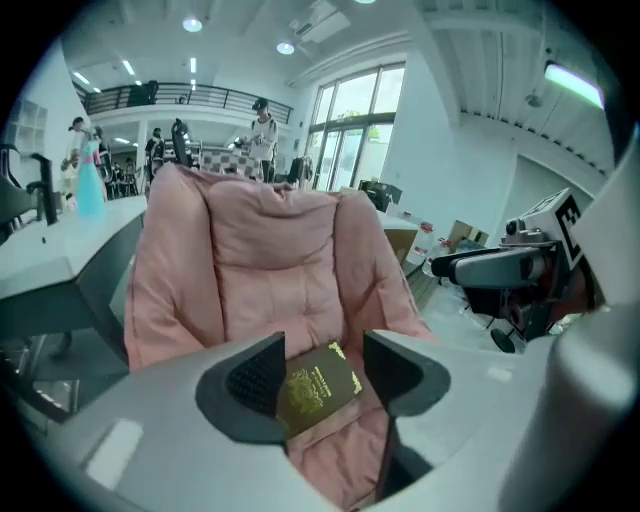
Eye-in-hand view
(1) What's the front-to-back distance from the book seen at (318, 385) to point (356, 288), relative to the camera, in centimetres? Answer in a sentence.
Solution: Point (356, 288) sits 15.3 cm further back.
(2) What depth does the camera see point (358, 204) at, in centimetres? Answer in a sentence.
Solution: It's about 48.3 cm away.
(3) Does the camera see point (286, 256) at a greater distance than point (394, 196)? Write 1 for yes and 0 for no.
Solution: 0
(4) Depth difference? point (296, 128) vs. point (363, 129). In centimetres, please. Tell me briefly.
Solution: Around 141.3 cm, I think.
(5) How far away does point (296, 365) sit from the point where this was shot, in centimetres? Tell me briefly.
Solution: Roughly 33.6 cm.
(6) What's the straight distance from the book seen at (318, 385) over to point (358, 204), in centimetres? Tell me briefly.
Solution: 54.0 cm or so.
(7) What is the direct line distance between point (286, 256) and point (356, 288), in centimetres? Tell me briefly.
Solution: Somewhere around 23.1 cm.
